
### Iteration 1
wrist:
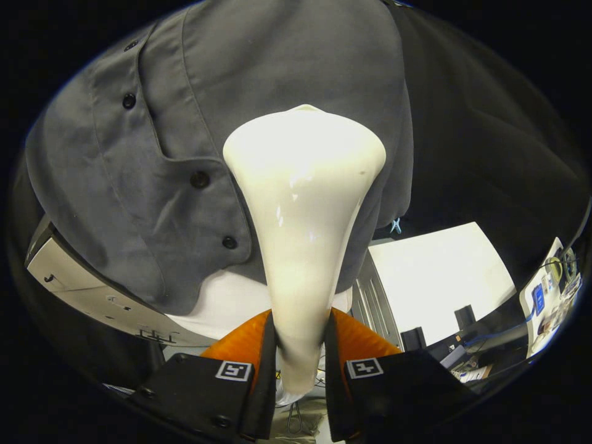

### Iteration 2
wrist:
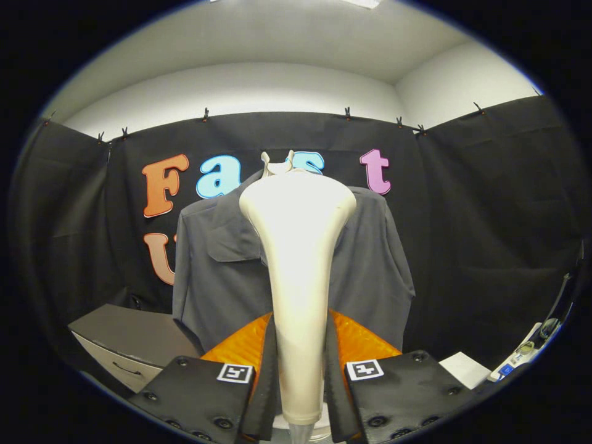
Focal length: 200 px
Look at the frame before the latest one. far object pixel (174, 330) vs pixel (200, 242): Pixel (174, 330)
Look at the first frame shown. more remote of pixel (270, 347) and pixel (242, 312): Pixel (242, 312)
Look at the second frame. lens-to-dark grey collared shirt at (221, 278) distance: 31.2 cm
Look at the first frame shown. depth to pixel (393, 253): 64.9 cm
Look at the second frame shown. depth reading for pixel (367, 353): 7.2 cm
